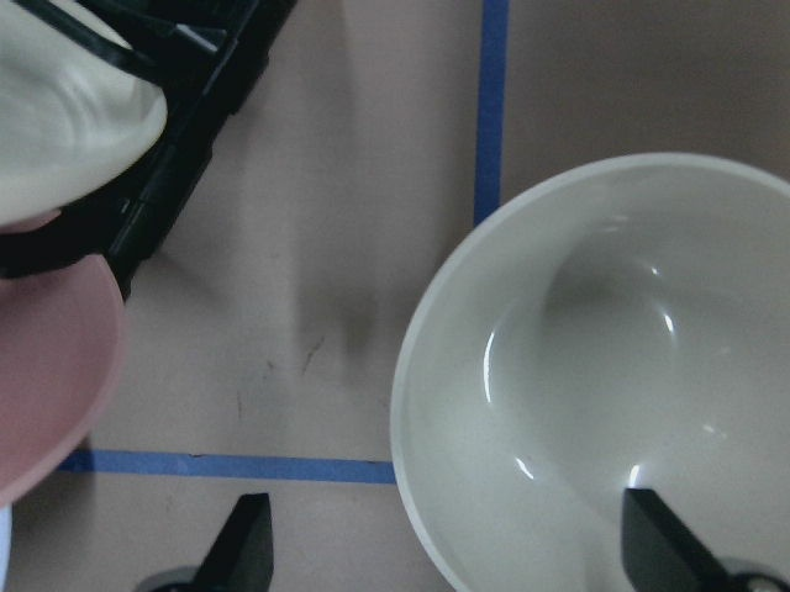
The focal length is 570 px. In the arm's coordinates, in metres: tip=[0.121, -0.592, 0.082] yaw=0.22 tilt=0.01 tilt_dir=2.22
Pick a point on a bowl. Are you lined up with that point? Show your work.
Bowl: at (596, 350)
Going straight down, the gripper lands at: (430, 416)
Offset right in the picture ≈ 0.068 m
Offset up in the picture ≈ 0.027 m
Picture right, in the arm's axes = (cos(yaw), sin(yaw)) = (cos(0.22), sin(0.22)) = (0.976, 0.218)
Picture up, in the arm's axes = (-sin(yaw), cos(yaw)) = (-0.218, 0.976)
Move = offset right * picture right + offset up * picture up = 0.068 * (0.976, 0.218) + 0.027 * (-0.218, 0.976) = (0.060, 0.041) m
New position = tip + move = (0.121, -0.592) + (0.060, 0.041) = (0.181, -0.551) m
Length of the move = sqrt(0.060^2 + 0.041^2) = 0.073 m
Lined up (within 0.02 m)? 0.073 >= 0.02, so no
